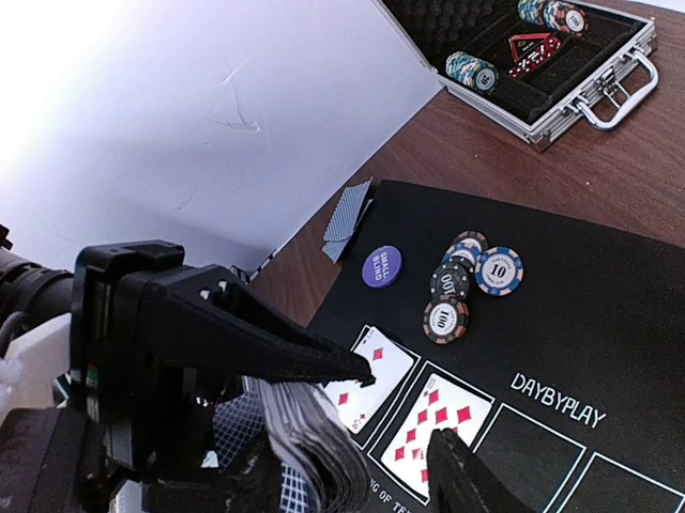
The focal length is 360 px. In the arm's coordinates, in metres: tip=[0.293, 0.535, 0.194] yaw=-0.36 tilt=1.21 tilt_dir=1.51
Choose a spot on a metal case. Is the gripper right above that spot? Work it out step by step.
Metal case: at (574, 107)
Going straight down, the gripper lands at: (353, 448)
Error right in the picture ~ 0.149 m
Error up in the picture ~ 0.252 m
Picture right, in the arm's axes = (cos(yaw), sin(yaw)) = (cos(-0.36), sin(-0.36)) = (0.936, -0.352)
Picture up, in the arm's axes = (-sin(yaw), cos(yaw)) = (0.352, 0.936)
Move = error right * picture right + error up * picture up = 0.149 * (0.936, -0.352) + 0.252 * (0.352, 0.936) = (0.228, 0.183) m
New position = tip + move = (0.293, 0.535) + (0.228, 0.183) = (0.521, 0.718) m
Distance to move = sqrt(0.228**2 + 0.183**2) = 0.292 m
Lined up (within 0.02 m)? 0.292 >= 0.02, so no
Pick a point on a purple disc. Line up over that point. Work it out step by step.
Purple disc: at (381, 267)
Going straight down, the gripper lands at: (353, 448)
Error right in the picture ~ -0.090 m, ignoring height (the point only appears right of the landing spot because of the viewpoint)
Error up in the picture ~ 0.206 m
Picture right, in the arm's axes = (cos(yaw), sin(yaw)) = (cos(-0.36), sin(-0.36)) = (0.936, -0.352)
Picture up, in the arm's axes = (-sin(yaw), cos(yaw)) = (0.352, 0.936)
Move = error right * picture right + error up * picture up = -0.090 * (0.936, -0.352) + 0.206 * (0.352, 0.936) = (-0.012, 0.224) m
New position = tip + move = (0.293, 0.535) + (-0.012, 0.224) = (0.281, 0.759) m
Distance to move = sqrt((-0.012)**2 + 0.224**2) = 0.224 m
Lined up to begin with (within 0.02 m)? 0.224 >= 0.02, so no
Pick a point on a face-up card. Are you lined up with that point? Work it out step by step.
Face-up card: at (443, 406)
Going straight down, the gripper lands at: (353, 448)
Error right in the picture ~ -0.048 m, ignoring height (the point only appears right of the landing spot because of the viewpoint)
Error up in the picture ~ 0.056 m
Picture right, in the arm's axes = (cos(yaw), sin(yaw)) = (cos(-0.36), sin(-0.36)) = (0.936, -0.352)
Picture up, in the arm's axes = (-sin(yaw), cos(yaw)) = (0.352, 0.936)
Move = error right * picture right + error up * picture up = -0.048 * (0.936, -0.352) + 0.056 * (0.352, 0.936) = (-0.025, 0.069) m
New position = tip + move = (0.293, 0.535) + (-0.025, 0.069) = (0.268, 0.604) m
Distance to move = sqrt((-0.025)**2 + 0.069**2) = 0.073 m
Lined up (within 0.02 m)? 0.073 >= 0.02, so no
